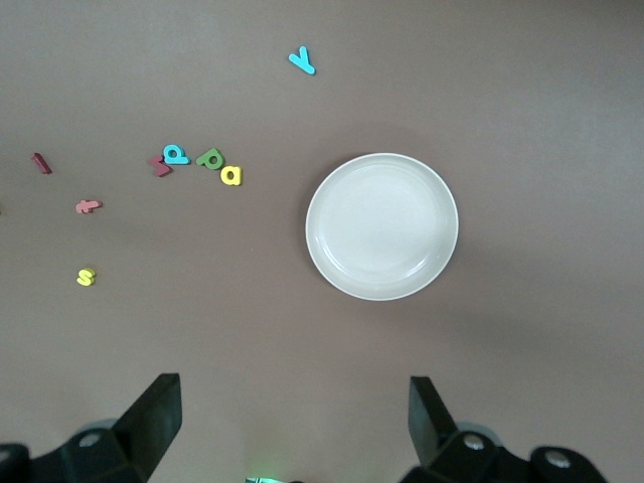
Measure the gap from the fingertips to the beige plate seen at (380, 226). Give it in cm.
The separation between the fingertips and the beige plate seen at (380, 226) measures 38.3 cm.
